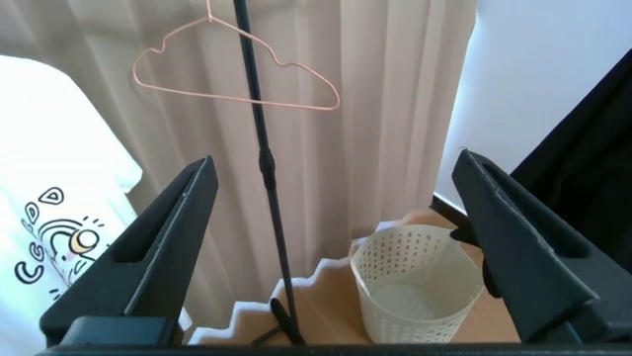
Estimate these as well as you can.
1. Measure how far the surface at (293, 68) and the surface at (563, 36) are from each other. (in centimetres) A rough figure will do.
about 84 cm
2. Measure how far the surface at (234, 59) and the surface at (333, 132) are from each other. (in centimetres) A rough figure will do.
about 41 cm
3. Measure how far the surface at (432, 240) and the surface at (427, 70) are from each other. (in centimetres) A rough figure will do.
about 64 cm
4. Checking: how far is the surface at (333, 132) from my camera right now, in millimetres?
about 1068 mm
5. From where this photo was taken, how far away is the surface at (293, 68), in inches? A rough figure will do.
about 34 in
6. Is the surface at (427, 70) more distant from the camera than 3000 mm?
nope
